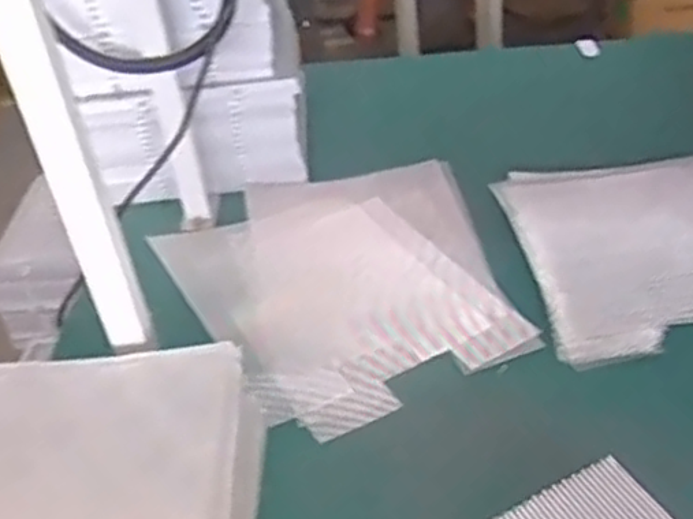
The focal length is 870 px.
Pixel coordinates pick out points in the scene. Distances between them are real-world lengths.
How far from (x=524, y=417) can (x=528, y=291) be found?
17.5 cm

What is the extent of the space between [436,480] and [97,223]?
0.348 metres

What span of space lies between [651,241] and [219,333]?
1.532 feet

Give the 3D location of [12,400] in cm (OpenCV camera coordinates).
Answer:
(-25.8, 11.2, 70.1)

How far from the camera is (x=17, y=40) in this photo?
638 millimetres

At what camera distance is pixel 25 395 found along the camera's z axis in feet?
2.315

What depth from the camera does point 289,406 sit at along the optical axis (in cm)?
80.0

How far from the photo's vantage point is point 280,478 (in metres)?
0.730

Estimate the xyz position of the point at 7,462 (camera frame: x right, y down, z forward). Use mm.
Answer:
(-249, 152, 659)

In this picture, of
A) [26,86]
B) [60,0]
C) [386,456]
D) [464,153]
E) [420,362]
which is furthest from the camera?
[464,153]

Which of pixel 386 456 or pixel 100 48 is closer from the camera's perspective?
pixel 386 456

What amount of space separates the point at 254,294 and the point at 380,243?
0.540 ft

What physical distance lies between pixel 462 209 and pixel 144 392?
48.4 cm

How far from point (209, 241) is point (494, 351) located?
14.29 inches

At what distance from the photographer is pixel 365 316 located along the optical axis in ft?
2.990

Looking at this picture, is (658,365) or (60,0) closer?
(658,365)

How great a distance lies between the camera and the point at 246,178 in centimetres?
112.7

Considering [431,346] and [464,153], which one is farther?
[464,153]

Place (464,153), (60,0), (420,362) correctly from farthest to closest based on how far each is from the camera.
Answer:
(464,153) > (60,0) > (420,362)

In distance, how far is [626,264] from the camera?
34.91 inches

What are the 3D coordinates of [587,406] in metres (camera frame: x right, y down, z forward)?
(0.216, 0.132, 0.754)

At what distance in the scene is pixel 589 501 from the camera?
2.164 ft

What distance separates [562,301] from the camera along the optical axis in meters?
0.860
